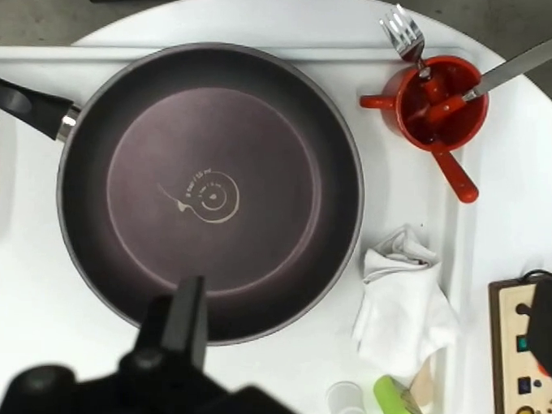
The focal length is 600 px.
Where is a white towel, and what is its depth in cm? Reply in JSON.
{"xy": [403, 315], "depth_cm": 64.4}
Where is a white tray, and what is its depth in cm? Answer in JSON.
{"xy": [9, 311], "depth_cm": 67.6}
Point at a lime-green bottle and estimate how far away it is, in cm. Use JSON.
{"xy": [400, 404], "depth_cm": 65.6}
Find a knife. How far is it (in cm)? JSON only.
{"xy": [536, 59], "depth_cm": 53.6}
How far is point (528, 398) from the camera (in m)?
0.694
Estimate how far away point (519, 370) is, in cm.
68.8
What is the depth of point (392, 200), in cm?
67.1
